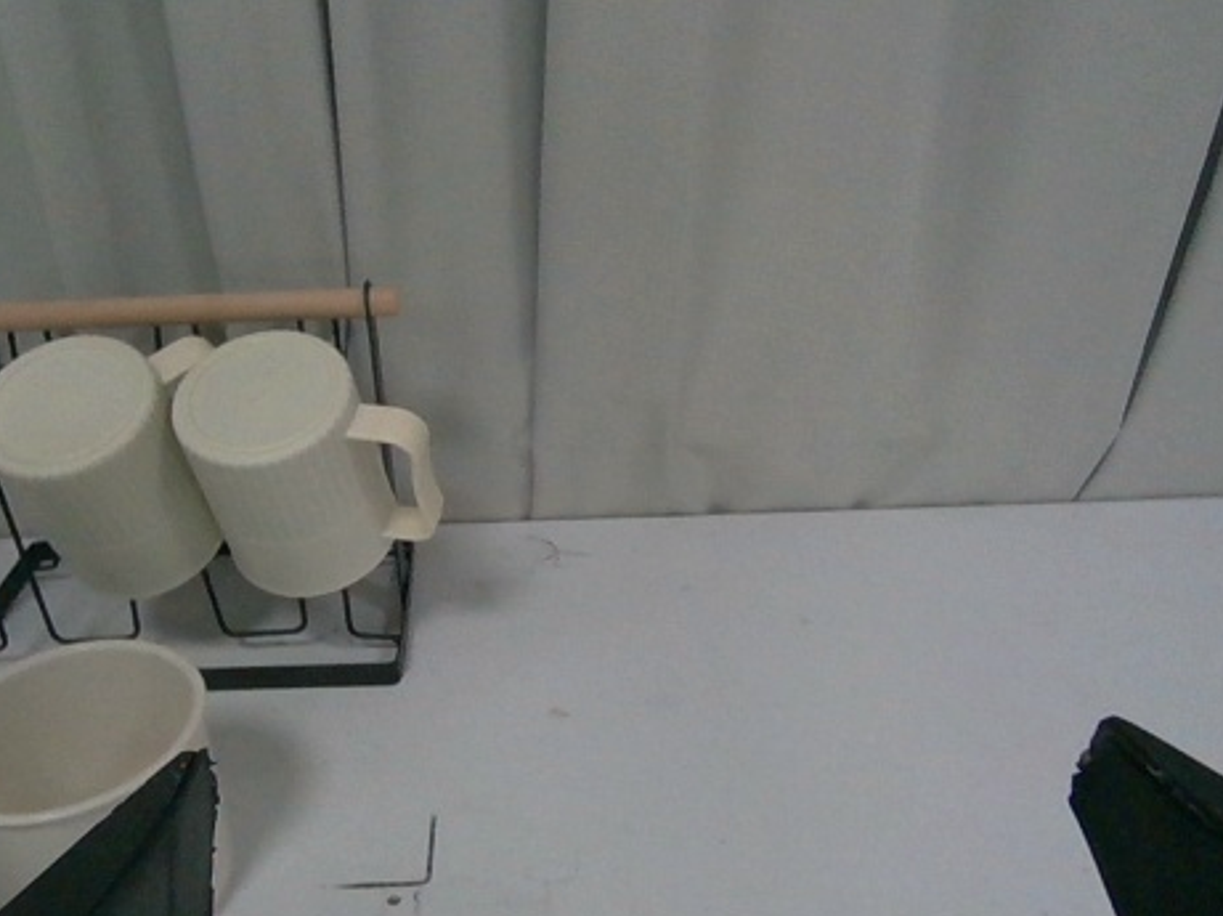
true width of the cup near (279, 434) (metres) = 0.088
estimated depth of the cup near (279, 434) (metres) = 0.415
